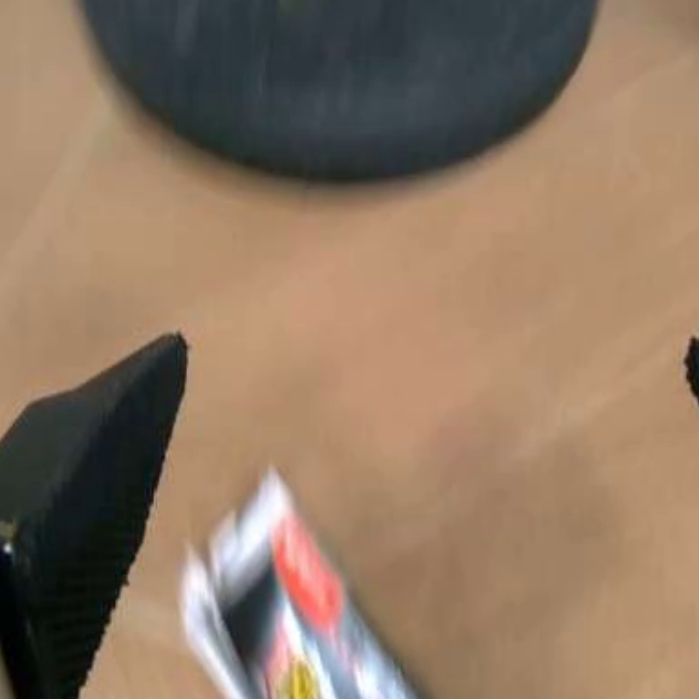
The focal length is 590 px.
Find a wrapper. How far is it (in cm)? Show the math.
Location: (297, 634)
Edge pixels: (222, 693), (355, 607)
Span in the image = √((355 - 222)² + (693 - 607)²) = 158 px
Real span ≈ 7.5 cm
Distance from the camera = focal length × real span / span in the image = 590 × 7.5 / 158 = 28.0 cm
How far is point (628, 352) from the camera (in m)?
0.366
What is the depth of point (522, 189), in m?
0.409
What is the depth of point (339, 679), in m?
0.272
